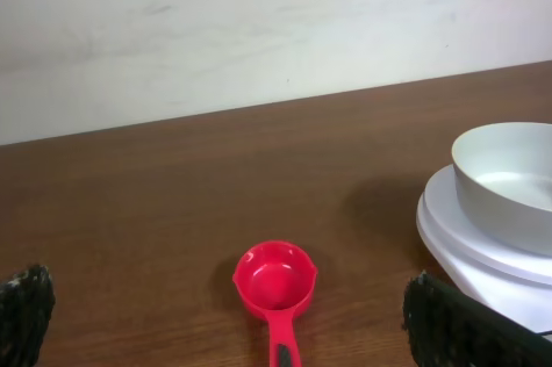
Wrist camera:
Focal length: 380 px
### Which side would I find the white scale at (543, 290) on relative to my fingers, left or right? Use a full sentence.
Compared with the jaws, the white scale at (543, 290) is off to the right.

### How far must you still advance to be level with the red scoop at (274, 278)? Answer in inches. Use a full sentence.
The axial distance from the jaws to the red scoop at (274, 278) is 6.3in.

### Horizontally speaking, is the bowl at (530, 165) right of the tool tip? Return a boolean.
true

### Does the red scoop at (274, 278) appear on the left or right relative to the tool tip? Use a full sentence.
With the gripper as reference, the red scoop at (274, 278) sits to the right.

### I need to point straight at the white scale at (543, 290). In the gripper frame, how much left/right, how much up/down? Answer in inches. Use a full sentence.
To center the white scale at (543, 290) on the tool axis, the gripper moves 7.9in to the right and 4.4in down.

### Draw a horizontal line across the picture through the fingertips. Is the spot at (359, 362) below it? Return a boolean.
True.

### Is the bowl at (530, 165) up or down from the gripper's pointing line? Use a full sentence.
For pointing at the bowl at (530, 165), the required vertical shift in the gripper's frame is down.

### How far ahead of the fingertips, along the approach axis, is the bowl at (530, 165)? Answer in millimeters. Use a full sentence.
The forward offset of the bowl at (530, 165) from the gripper's fingertips along the gripper's axis is 208mm.

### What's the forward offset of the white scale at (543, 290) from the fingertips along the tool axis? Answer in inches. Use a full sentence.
The forward offset of the white scale at (543, 290) from the gripper's fingertips along the gripper's axis is 4.3in.

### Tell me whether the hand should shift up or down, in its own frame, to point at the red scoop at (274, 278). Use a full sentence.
To aim directly at the red scoop at (274, 278), the end effector must shift, in its own frame, down.

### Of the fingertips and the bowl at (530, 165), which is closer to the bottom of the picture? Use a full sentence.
The fingertips are nearer the bottom of the picture than the bowl at (530, 165).

